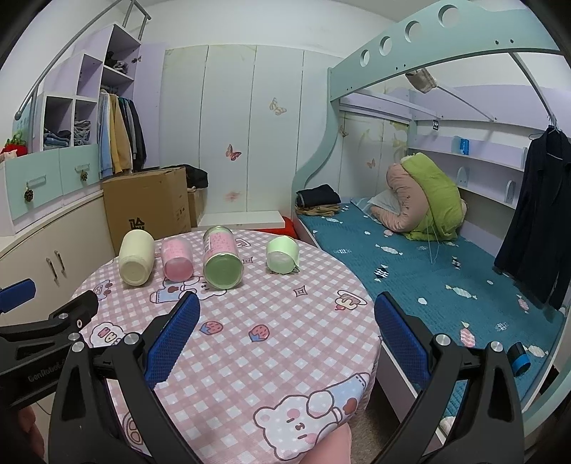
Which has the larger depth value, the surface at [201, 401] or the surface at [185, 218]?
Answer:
surface at [185, 218]
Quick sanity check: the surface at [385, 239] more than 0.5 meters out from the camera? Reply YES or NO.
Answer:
YES
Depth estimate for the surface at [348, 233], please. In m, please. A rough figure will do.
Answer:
1.4
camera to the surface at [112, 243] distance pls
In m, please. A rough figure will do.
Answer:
1.0
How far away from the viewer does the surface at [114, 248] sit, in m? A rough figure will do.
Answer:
1.0
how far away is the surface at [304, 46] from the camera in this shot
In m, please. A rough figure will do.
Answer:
1.4
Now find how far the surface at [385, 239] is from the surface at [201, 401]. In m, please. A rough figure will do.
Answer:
1.3
